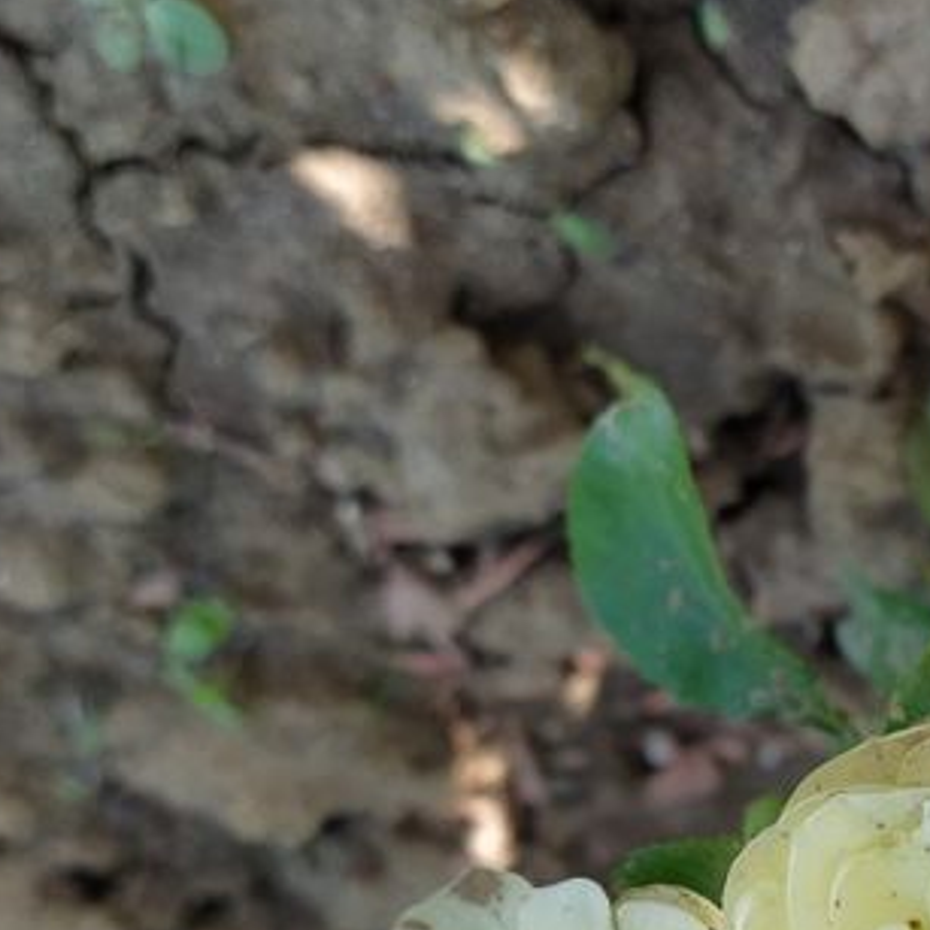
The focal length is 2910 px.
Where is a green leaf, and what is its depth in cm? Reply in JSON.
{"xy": [674, 574], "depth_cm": 27.9}
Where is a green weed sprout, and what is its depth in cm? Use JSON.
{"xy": [134, 4], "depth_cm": 29.7}
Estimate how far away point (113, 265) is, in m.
0.319
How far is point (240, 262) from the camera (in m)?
0.320
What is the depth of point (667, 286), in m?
0.321
